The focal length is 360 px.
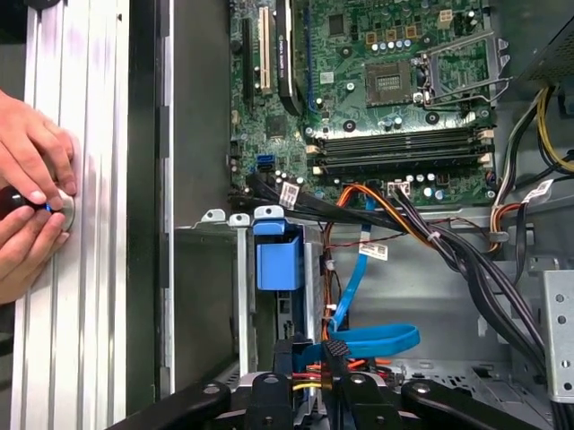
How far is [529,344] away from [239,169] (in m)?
0.28

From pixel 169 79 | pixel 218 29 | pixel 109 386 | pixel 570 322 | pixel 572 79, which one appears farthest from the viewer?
pixel 109 386

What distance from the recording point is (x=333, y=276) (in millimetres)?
283

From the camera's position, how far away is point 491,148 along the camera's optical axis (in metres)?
0.30

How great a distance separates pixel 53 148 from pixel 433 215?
1.356ft

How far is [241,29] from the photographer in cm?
37.7

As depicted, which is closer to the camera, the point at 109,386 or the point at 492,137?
the point at 492,137

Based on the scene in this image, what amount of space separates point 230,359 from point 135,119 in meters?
0.23

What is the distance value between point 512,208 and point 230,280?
260 millimetres

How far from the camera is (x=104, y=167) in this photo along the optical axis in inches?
16.68

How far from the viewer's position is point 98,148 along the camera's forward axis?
1.405 feet

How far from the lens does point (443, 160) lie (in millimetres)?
298

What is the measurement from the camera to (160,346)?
0.663 ft

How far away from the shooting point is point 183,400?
0.333 ft

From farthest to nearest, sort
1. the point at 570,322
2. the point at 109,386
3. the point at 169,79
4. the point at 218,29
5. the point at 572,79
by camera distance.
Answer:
the point at 109,386 > the point at 218,29 > the point at 572,79 > the point at 169,79 > the point at 570,322

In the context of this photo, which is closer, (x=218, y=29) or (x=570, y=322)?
(x=570, y=322)

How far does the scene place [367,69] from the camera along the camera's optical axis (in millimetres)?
342

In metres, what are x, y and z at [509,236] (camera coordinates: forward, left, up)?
(0.277, -0.176, -0.012)

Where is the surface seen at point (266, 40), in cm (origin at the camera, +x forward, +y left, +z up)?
(35.7, 1.9, 18.1)

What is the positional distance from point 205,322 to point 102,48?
372 millimetres

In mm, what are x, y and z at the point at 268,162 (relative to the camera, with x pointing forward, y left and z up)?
(353, 17, 57)

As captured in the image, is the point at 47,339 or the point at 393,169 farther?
the point at 47,339

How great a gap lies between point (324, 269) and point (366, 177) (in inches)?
4.02
